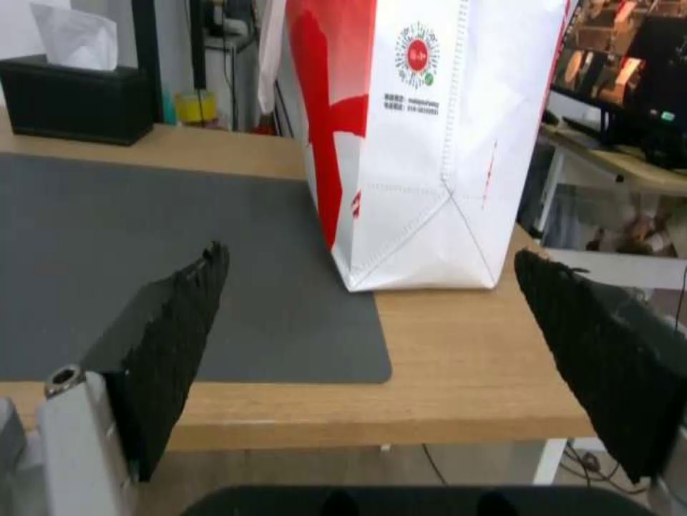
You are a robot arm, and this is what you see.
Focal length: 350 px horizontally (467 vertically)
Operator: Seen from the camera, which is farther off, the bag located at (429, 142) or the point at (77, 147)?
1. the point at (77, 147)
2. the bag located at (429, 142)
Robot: 1
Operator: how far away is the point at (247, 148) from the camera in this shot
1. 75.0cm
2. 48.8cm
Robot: 1
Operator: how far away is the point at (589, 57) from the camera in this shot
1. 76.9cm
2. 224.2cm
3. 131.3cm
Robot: 3
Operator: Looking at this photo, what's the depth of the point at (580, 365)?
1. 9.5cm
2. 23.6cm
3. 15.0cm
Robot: 1
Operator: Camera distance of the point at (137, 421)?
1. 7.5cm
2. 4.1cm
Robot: 1
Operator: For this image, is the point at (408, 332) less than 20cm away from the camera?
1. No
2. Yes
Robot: 1
